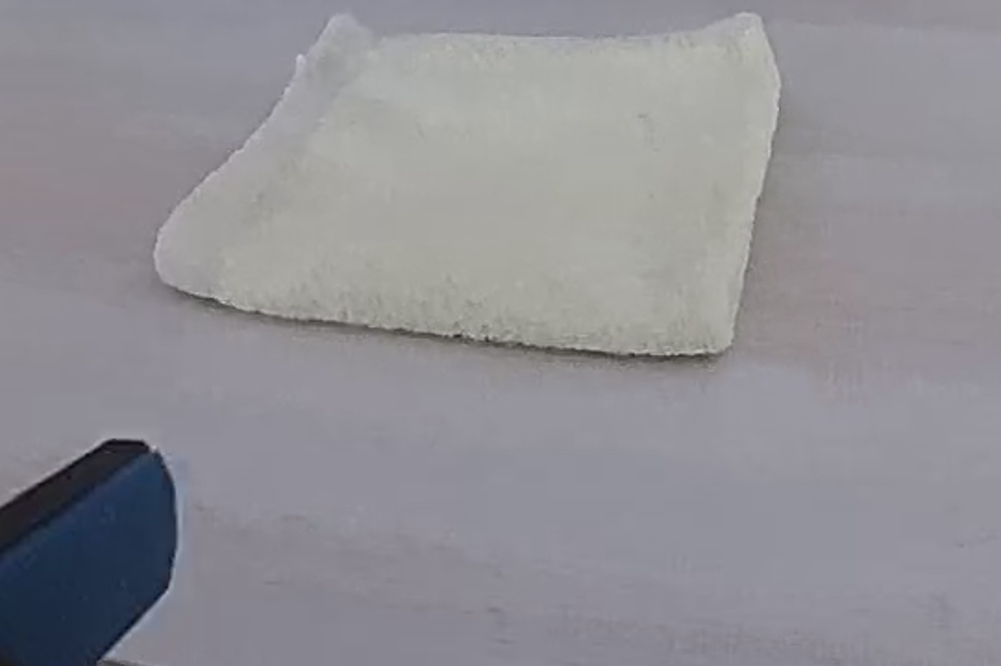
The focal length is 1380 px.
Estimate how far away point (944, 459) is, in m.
0.270
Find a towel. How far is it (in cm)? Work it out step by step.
Pixel: (517, 191)
Opposite edges: (225, 162), (761, 188)
Size in pixels = √((761 − 225)² + (188 − 162)²) = 537 px
Real size ≈ 14.8 cm
Depth = focal length × real size / size in pixels = 1380 × 14.8 / 537 = 38.0 cm
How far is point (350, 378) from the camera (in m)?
0.301
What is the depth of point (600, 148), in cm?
36.1
